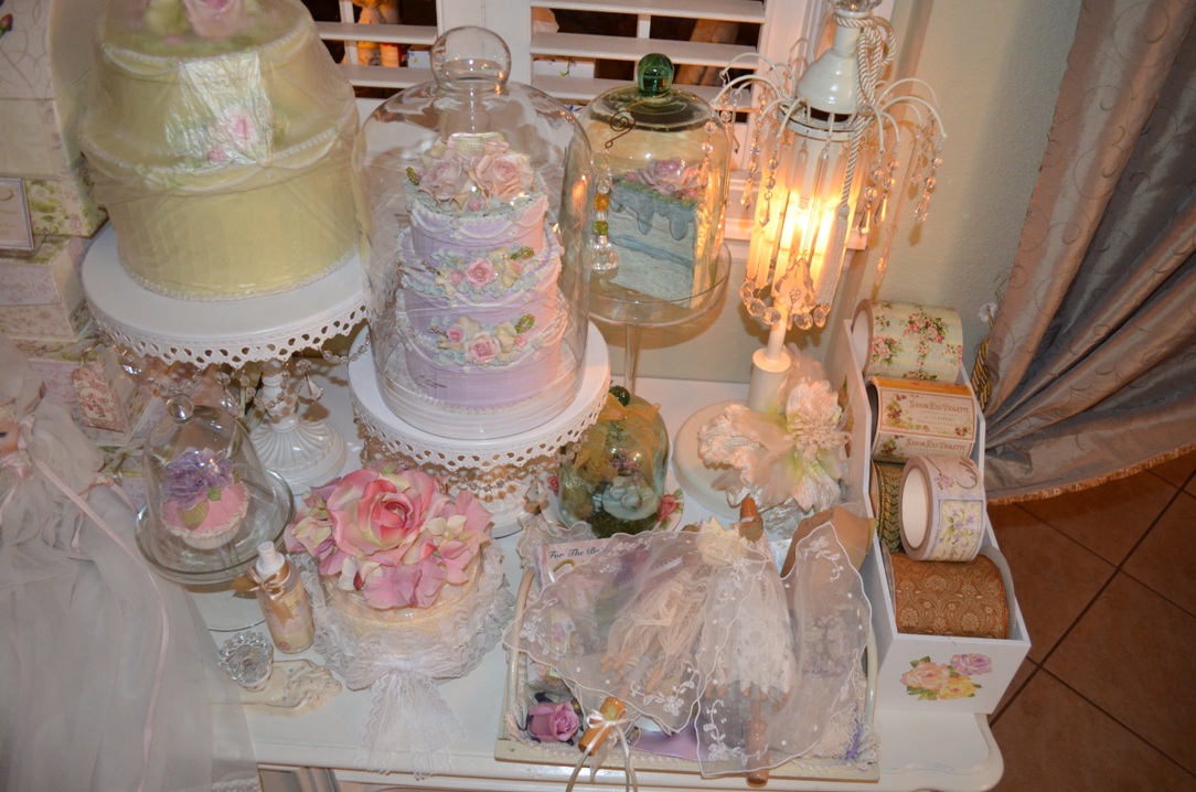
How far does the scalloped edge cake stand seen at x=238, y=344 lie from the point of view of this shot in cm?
It's roughly 100.9 cm from the lens.
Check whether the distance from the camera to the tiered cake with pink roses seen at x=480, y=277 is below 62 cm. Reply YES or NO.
NO
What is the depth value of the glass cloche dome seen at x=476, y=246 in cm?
That's 95.7 cm.
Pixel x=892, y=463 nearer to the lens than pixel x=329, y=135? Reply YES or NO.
NO
